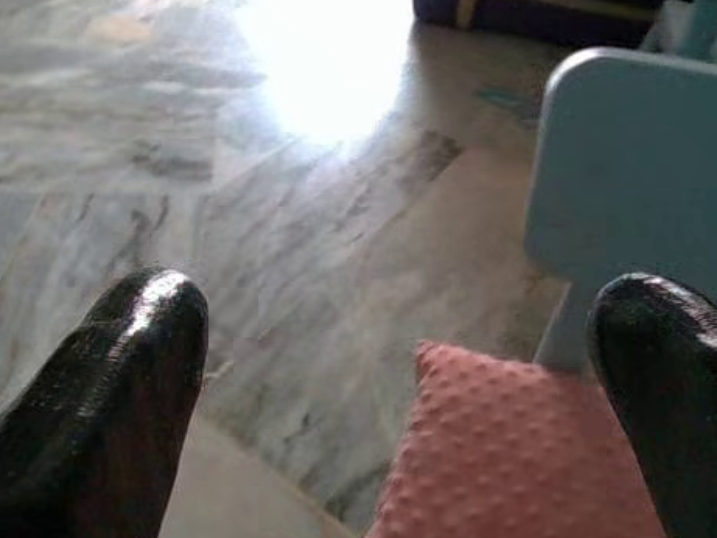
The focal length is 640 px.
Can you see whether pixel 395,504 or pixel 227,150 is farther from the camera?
Pixel 227,150.

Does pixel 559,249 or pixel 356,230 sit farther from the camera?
It would be pixel 356,230.

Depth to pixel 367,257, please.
It's 1183 millimetres away.

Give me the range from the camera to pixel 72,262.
The depth is 1114 millimetres.

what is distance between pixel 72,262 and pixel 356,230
I'd say 518 millimetres.

